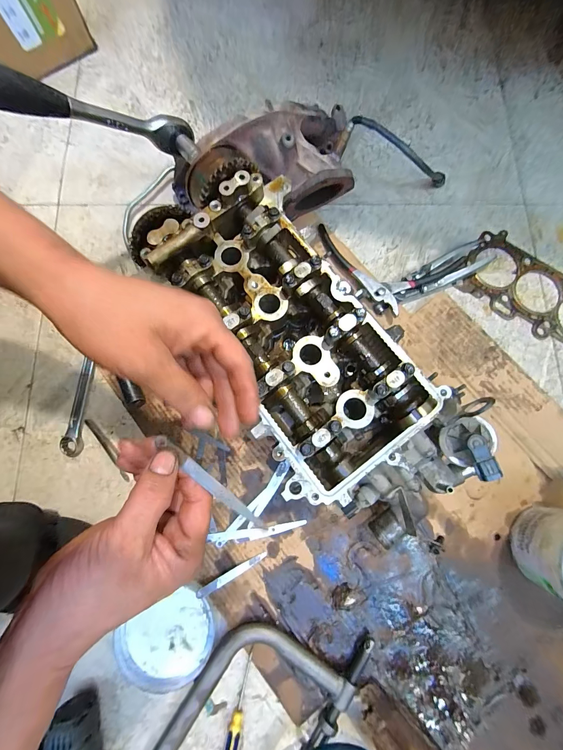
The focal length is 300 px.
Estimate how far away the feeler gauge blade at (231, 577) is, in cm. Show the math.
Opposite edges: (197, 597), (267, 552)
True span ≈ 10.9 cm
Span in the image = √((267 − 197)² + (597 − 552)²) = 83 px
Distance = focal length × true span ÷ span in the image = 300 × 10.9 ÷ 83 = 39.4 cm
